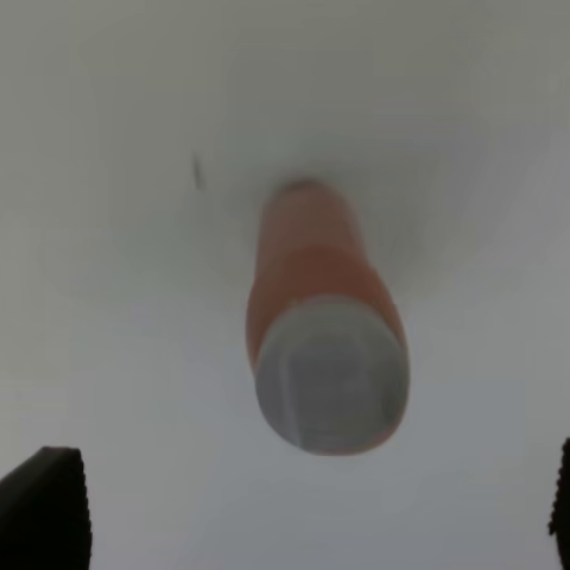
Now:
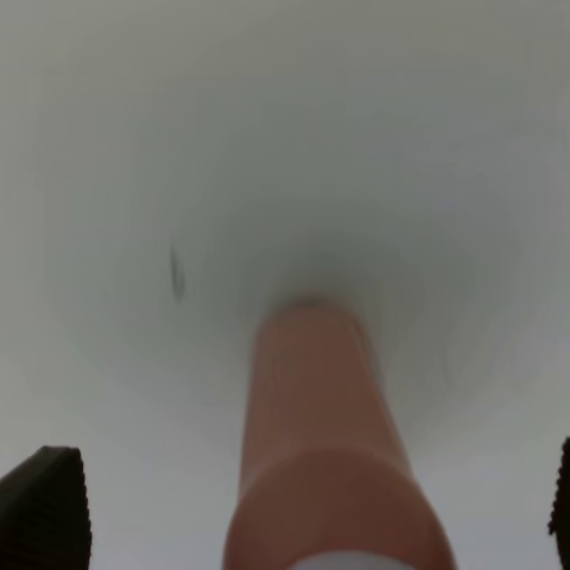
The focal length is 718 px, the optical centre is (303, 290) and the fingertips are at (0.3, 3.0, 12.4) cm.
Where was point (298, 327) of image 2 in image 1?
[296, 198]
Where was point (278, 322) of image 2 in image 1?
[280, 200]
